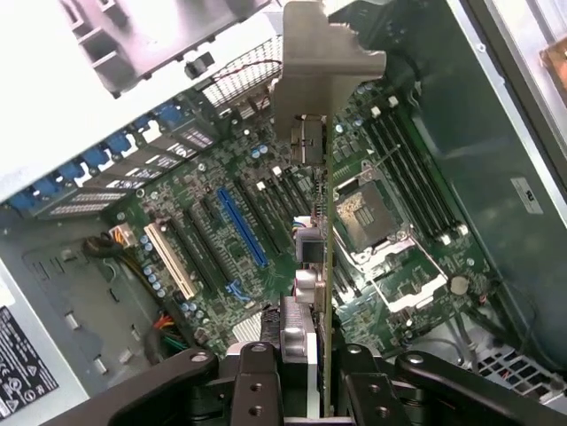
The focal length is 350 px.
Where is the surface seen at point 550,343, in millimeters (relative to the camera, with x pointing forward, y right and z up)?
(337, 262, -123)

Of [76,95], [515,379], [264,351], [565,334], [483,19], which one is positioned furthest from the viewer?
[76,95]

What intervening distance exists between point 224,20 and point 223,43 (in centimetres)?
19.2

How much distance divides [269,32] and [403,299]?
250mm

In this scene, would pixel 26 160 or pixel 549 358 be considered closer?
pixel 26 160

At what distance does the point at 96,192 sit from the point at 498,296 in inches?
16.36

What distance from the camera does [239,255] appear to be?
1.205 feet

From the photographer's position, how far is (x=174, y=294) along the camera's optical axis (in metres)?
0.37

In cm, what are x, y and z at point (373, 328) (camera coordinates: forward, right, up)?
(37.2, 9.7, -11.9)

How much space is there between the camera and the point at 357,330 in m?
0.37

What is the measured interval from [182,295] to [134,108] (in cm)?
21.4

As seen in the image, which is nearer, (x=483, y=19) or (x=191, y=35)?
(x=483, y=19)

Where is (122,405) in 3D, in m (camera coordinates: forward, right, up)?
(0.077, -0.036, -0.042)

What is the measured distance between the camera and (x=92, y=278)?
0.30 meters

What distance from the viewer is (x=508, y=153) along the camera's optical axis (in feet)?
0.78

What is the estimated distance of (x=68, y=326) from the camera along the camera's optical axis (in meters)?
0.24

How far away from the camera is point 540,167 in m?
0.21

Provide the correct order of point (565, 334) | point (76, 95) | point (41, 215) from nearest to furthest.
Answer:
point (41, 215)
point (565, 334)
point (76, 95)

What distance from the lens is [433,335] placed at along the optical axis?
0.38 metres

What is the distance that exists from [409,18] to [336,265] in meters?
0.23

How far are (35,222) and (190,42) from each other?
0.770 feet

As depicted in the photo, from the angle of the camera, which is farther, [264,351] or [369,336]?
[369,336]

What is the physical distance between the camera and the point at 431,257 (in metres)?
0.34
